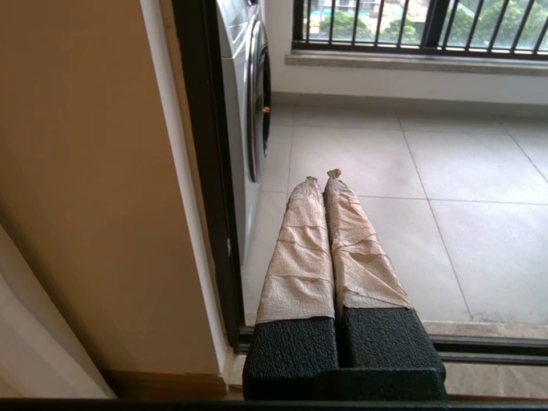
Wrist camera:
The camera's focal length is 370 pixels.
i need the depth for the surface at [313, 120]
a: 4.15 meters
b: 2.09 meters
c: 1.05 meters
b
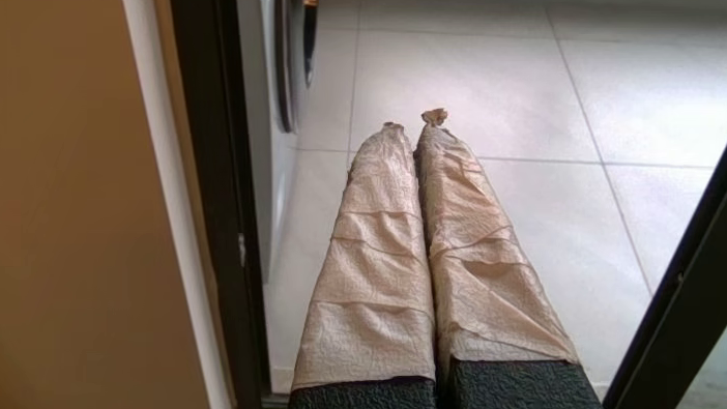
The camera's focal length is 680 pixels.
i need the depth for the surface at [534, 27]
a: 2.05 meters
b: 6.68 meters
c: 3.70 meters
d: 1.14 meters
a
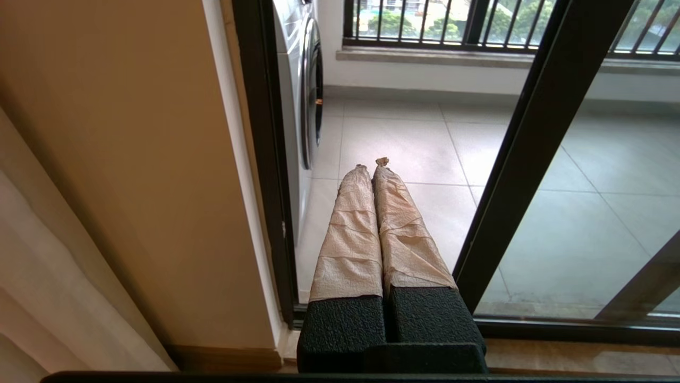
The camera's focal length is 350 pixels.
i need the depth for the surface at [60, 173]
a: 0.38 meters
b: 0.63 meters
b
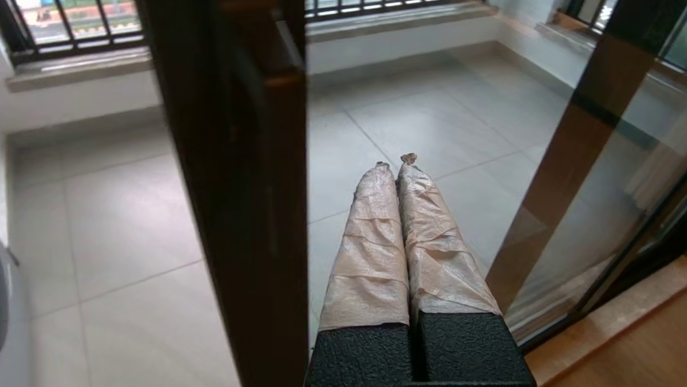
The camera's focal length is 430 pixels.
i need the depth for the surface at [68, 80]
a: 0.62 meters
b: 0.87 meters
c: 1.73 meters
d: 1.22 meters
c
